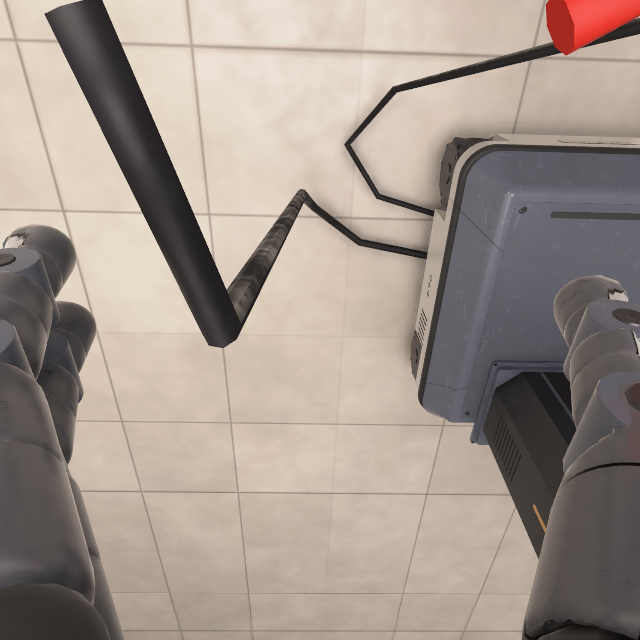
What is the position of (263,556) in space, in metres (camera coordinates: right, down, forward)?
(-0.202, 0.844, 1.602)

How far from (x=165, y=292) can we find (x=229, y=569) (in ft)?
3.771

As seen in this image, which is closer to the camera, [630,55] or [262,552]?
[630,55]

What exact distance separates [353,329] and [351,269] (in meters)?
0.162

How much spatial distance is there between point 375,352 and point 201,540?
0.964 meters

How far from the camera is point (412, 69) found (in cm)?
80.5

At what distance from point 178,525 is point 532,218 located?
4.652 ft

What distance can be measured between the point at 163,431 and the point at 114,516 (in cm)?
44.8

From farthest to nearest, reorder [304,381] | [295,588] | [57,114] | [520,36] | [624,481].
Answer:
[295,588] → [304,381] → [57,114] → [520,36] → [624,481]

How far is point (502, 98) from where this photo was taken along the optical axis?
32.74 inches

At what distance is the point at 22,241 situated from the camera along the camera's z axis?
110 mm

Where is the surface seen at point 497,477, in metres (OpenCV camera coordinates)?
(0.550, 0.488, 1.392)

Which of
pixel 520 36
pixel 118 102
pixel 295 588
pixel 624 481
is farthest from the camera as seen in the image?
pixel 295 588

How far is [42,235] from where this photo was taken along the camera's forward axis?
11.1 cm

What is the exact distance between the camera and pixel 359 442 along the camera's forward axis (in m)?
1.303

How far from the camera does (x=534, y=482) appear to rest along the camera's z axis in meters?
0.686

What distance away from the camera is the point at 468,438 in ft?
4.265

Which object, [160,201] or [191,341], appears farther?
[191,341]

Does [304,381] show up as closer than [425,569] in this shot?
Yes

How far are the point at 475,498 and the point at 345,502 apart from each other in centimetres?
41.8

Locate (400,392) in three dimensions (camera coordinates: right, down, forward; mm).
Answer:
(216, 195, 1205)

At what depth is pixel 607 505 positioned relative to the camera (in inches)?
2.39

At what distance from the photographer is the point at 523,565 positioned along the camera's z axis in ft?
5.419
